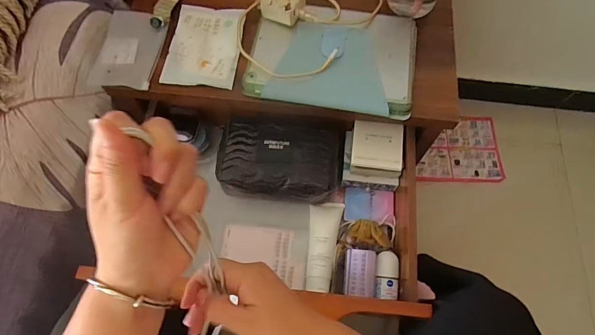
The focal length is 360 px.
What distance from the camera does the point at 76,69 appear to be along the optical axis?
1.881 ft

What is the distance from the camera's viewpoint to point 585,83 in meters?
1.164

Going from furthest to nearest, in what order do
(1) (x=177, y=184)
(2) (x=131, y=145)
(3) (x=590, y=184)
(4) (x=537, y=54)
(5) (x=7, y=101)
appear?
(4) (x=537, y=54) → (3) (x=590, y=184) → (5) (x=7, y=101) → (1) (x=177, y=184) → (2) (x=131, y=145)

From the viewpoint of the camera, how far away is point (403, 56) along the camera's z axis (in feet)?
1.829

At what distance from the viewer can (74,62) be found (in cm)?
57.3

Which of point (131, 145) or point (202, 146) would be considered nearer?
point (131, 145)

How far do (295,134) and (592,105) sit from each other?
995 millimetres

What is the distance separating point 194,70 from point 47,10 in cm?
25.4

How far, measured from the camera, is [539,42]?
1.320 metres

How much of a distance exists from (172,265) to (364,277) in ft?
1.106

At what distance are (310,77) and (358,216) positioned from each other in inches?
9.53

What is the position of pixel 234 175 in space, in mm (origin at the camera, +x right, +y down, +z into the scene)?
(-99, 13, 566)

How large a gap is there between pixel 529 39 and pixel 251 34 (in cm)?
124.1

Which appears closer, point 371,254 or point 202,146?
point 371,254

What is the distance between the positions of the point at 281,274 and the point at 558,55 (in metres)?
1.307

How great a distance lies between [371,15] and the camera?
599 millimetres

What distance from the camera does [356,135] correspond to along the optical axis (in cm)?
59.1

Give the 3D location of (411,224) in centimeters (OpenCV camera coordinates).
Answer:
(16.8, 8.4, 51.9)

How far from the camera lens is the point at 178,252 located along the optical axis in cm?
24.4

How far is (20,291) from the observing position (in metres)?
0.471

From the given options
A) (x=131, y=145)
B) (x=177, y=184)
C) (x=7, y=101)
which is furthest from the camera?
(x=7, y=101)

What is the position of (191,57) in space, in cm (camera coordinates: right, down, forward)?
(-16.4, -16.9, 56.5)

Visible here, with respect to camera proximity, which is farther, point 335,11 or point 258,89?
point 335,11
